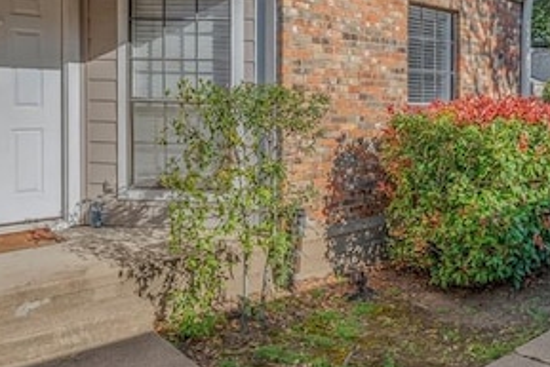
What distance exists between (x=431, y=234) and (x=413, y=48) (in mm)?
2308

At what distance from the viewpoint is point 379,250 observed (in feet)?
18.6

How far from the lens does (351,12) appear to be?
529 centimetres

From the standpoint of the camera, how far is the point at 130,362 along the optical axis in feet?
12.4

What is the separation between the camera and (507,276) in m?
4.73

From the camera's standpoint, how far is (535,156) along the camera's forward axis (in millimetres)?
4663

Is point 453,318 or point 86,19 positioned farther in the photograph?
point 86,19

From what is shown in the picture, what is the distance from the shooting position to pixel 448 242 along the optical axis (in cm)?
481

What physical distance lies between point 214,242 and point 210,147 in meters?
0.79

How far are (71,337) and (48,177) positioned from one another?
1.87 m

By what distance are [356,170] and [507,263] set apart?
5.32ft

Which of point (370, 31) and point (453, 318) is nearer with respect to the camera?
point (453, 318)

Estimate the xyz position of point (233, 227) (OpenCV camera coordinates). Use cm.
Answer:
(-27, 28, 414)

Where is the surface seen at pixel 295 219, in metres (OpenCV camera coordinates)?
(0.20, 0.28, 4.91)

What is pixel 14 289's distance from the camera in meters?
3.81

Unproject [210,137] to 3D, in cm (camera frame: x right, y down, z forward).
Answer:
(-47, -37, 450)

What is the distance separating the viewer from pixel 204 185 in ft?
14.0

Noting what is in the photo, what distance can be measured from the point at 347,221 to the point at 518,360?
2.18 metres

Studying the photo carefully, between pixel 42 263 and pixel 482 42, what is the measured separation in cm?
539

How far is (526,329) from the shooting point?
13.6 feet
